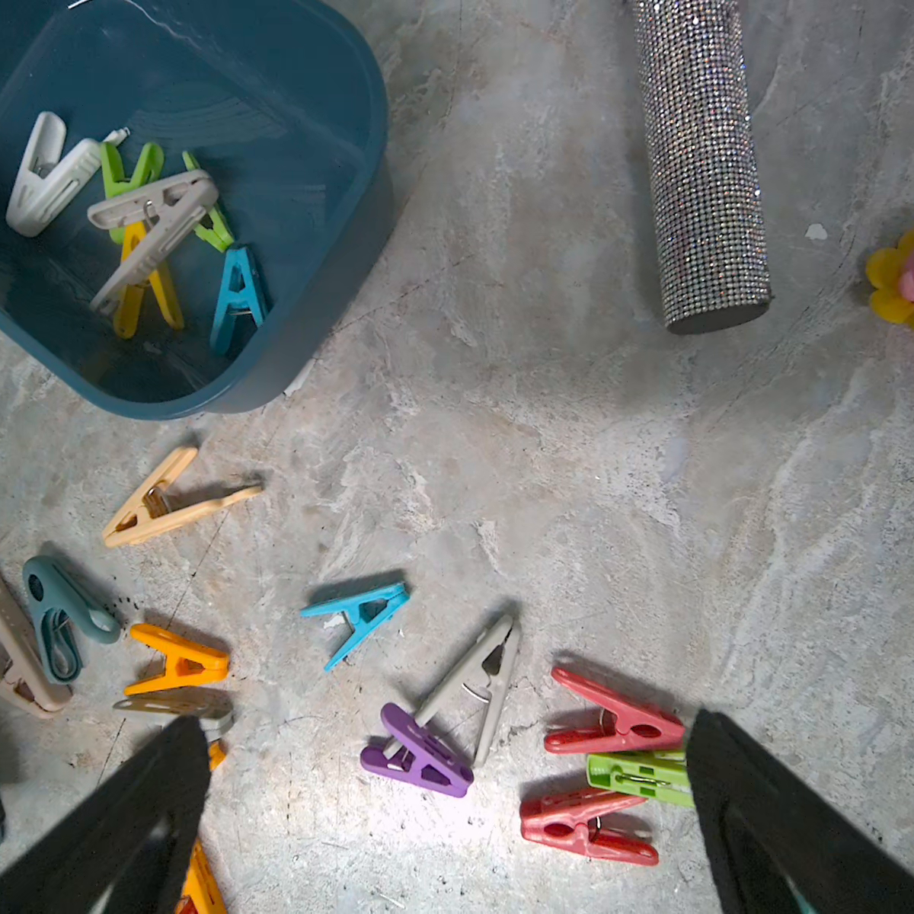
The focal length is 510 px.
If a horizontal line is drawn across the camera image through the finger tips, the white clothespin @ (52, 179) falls above it.
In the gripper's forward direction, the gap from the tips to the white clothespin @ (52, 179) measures 0.219 m.
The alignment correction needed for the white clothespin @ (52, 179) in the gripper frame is 0.191 m left and 0.087 m up.
